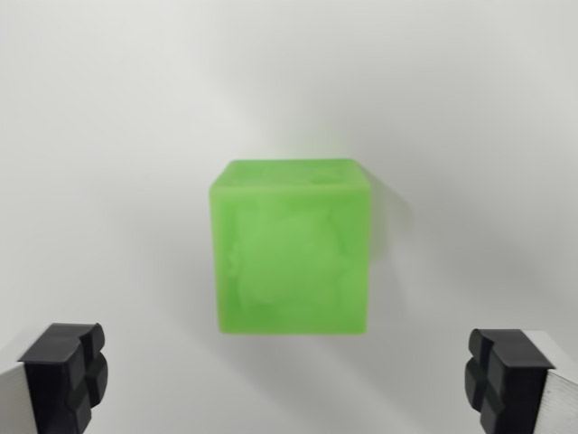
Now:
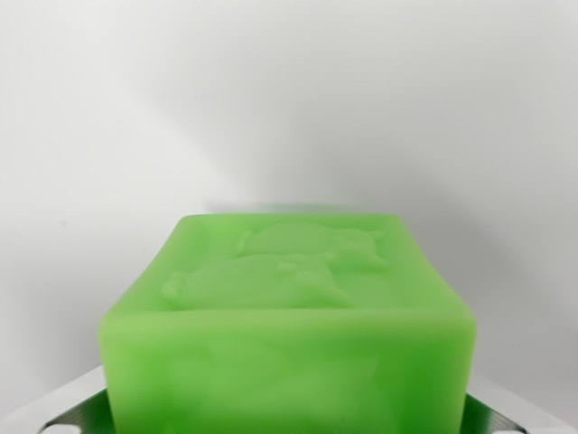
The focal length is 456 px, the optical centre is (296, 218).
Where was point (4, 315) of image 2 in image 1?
[104, 238]
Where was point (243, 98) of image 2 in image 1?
[263, 93]
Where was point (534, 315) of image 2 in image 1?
[455, 236]
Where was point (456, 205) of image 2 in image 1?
[401, 162]
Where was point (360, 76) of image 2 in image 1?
[337, 79]
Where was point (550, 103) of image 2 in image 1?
[458, 95]
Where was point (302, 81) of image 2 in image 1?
[300, 82]
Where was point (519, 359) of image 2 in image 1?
[447, 267]
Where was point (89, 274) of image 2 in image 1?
[162, 210]
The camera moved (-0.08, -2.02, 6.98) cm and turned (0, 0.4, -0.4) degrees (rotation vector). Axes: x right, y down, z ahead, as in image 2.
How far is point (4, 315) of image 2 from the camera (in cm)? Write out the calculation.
Same point in image 1: (104, 238)
Lens distortion: small
With the camera's turn undone = (104, 238) rotated by (0, -0.4, 0.4) degrees = (100, 237)
Parallax in x = 100 - 4 = 96 px
Pixels from centre = 100 - 296 = -196 px
Depth = (focal length * move right - pixels from centre * move ahead) / parallax = (456 * (-0.08) - (-196) * 6.98) / 96 = (-36.48 - (-1368.08)) / 96 = 1331.6 / 96 = 13.9 cm
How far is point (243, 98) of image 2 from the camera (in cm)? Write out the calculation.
Same point in image 1: (263, 93)
Lens distortion: small
With the camera's turn undone = (263, 93) rotated by (0, -0.4, 0.4) degrees = (261, 93)
Parallax in x = 261 - 243 = 18 px
Pixels from centre = 261 - 296 = -35 px
Depth = (focal length * move right - pixels from centre * move ahead) / parallax = (456 * (-0.08) - (-35) * 6.98) / 18 = (-36.48 - (-244.3)) / 18 = 207.82 / 18 = 11.5 cm
